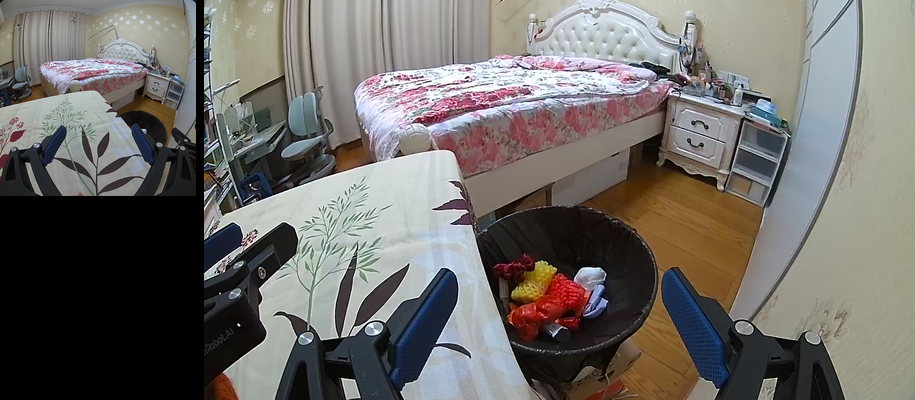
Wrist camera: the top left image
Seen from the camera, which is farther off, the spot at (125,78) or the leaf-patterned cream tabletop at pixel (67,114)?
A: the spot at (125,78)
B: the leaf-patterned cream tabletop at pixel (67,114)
A

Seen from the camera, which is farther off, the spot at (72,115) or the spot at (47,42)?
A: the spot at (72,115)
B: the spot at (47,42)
B

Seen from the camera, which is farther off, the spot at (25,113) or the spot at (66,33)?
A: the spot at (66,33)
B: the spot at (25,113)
A

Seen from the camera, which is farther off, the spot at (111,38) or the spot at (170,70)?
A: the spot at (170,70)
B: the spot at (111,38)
B

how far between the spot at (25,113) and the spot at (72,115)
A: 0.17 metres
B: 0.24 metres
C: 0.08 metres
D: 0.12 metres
B

